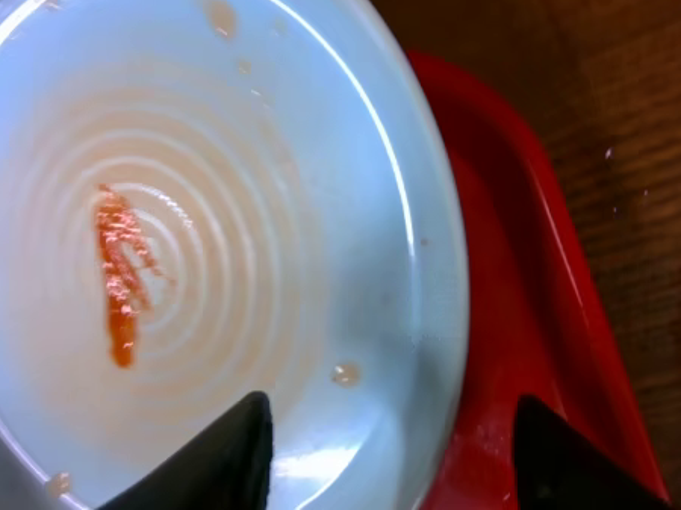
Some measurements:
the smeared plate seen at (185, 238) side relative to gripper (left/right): Left
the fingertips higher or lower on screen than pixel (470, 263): Lower
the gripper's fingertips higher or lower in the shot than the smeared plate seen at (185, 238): Lower
